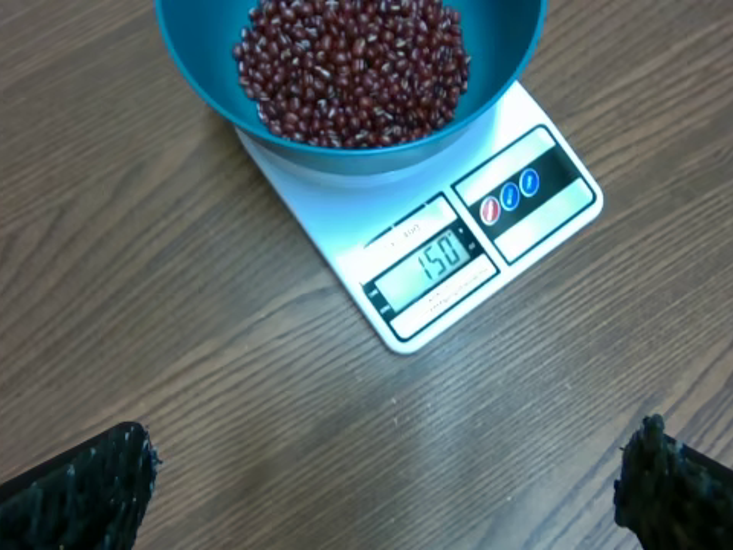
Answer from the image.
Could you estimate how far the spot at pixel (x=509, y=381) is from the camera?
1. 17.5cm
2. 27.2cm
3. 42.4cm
2
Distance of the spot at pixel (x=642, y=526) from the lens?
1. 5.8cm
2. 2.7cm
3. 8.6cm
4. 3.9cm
3
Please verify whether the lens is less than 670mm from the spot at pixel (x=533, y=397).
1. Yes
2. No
1
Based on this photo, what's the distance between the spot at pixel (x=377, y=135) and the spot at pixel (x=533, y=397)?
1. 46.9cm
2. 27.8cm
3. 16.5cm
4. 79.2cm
3
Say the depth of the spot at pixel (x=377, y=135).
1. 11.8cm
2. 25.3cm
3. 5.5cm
2
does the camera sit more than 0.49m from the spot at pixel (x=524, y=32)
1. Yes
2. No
2
